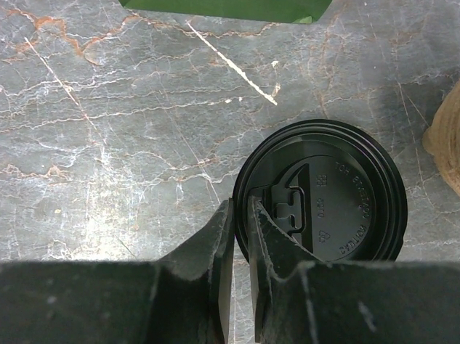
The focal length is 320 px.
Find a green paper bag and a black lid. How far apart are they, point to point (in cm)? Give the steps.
Green paper bag: at (285, 11), depth ≈ 16.8 cm
Black lid: at (321, 173), depth ≈ 16.8 cm
Offset in the image plane ≈ 8.9 cm
Depth offset = 16.8 − 16.8 = 0.0 cm
Distance = √(offset in the image plane² + depth offset²) = √(8.9² + 0.0²) = 8.9 cm
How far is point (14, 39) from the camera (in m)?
0.172
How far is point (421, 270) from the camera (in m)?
0.033
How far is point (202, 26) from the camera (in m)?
0.178
